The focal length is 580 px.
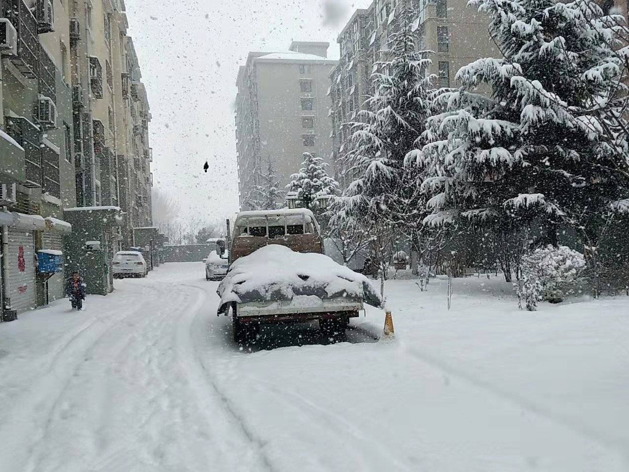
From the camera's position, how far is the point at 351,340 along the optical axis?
9.29 meters

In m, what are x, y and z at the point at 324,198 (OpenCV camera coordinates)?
(0.50, -1.81, 27.93)

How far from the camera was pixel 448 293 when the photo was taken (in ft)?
47.7

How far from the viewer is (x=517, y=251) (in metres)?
16.0

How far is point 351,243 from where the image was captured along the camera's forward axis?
86.4 feet

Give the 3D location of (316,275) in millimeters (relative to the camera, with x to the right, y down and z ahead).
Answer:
(31, 590, 8782)

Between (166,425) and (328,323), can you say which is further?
(328,323)

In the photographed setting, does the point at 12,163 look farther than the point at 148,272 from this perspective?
No

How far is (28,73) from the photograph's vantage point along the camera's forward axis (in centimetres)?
1601

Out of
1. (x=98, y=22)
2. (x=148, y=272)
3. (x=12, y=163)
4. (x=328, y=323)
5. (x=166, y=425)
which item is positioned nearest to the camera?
(x=166, y=425)

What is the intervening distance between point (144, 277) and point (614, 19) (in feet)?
109

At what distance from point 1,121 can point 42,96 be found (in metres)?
4.73

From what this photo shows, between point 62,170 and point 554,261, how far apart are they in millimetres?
16726

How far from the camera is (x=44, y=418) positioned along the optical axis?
18.2 feet

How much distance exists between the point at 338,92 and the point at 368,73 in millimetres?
8415

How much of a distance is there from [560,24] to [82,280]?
14.4m

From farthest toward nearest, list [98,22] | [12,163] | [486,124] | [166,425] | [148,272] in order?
[148,272] → [98,22] → [486,124] → [12,163] → [166,425]

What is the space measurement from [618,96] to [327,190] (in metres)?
21.3

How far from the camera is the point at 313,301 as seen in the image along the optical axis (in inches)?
337

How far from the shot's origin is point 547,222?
14689 millimetres

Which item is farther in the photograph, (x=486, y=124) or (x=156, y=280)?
(x=156, y=280)

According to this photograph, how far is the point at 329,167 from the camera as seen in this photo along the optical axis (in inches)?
2960

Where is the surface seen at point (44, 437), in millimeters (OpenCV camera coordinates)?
(-2257, 1693, 4994)
